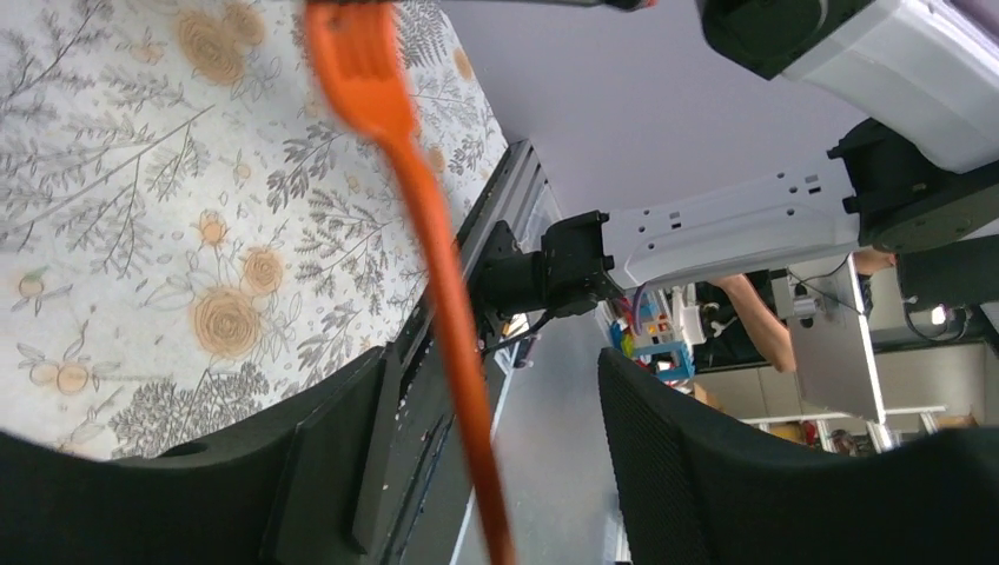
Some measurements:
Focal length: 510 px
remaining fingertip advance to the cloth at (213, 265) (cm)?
11.1 cm.
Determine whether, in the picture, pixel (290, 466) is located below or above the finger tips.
Below.
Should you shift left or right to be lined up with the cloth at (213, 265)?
Left.
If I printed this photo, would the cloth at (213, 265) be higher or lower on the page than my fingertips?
Higher.
